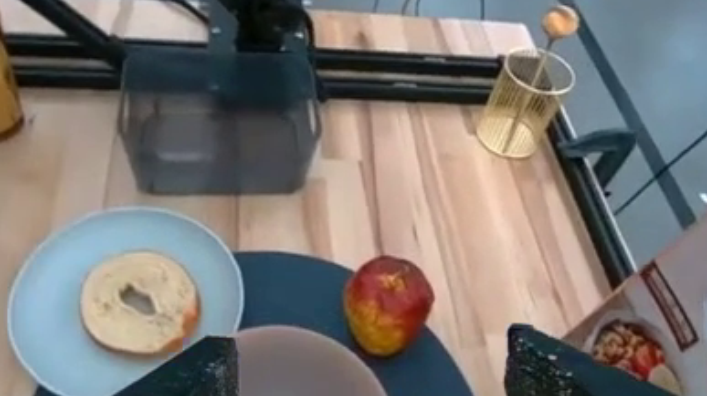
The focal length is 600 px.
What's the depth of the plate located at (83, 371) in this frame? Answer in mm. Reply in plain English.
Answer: In this image, the depth of the plate located at (83, 371) is roughly 482 mm.
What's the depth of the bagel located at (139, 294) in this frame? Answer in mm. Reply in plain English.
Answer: In this image, the depth of the bagel located at (139, 294) is roughly 519 mm.
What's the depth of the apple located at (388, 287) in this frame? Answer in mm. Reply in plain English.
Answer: In this image, the depth of the apple located at (388, 287) is roughly 487 mm.
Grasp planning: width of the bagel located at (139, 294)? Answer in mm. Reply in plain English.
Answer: The estimated width of the bagel located at (139, 294) is 99 mm.
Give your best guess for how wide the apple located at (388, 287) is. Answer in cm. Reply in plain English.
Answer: The apple located at (388, 287) has a width of 8 cm.
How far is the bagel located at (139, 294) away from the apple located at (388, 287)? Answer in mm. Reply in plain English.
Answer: The segment joining the bagel located at (139, 294) and the apple located at (388, 287) has a length of 216 mm.
